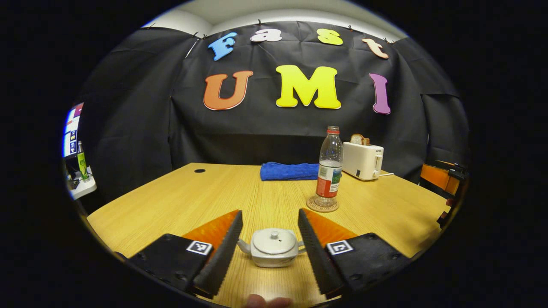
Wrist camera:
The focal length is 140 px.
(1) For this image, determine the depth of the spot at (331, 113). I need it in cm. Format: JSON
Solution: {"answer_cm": 60.1}
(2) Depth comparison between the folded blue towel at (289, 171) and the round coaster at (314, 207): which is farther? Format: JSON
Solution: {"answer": "folded blue towel"}
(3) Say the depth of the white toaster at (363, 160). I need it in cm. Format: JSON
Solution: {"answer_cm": 44.5}
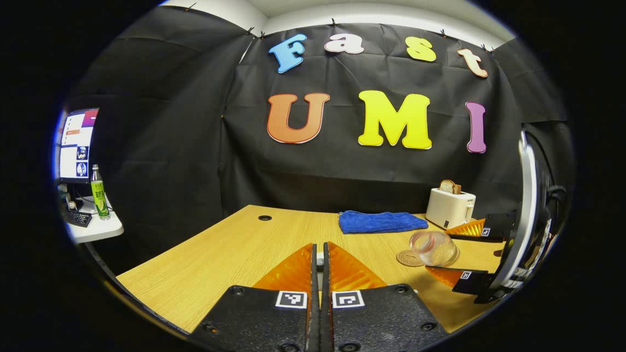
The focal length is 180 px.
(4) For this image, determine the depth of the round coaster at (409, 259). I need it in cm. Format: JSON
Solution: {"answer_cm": 33.4}
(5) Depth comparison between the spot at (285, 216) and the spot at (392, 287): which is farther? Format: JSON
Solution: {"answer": "spot at (285, 216)"}
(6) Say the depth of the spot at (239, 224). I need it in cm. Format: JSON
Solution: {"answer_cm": 50.7}
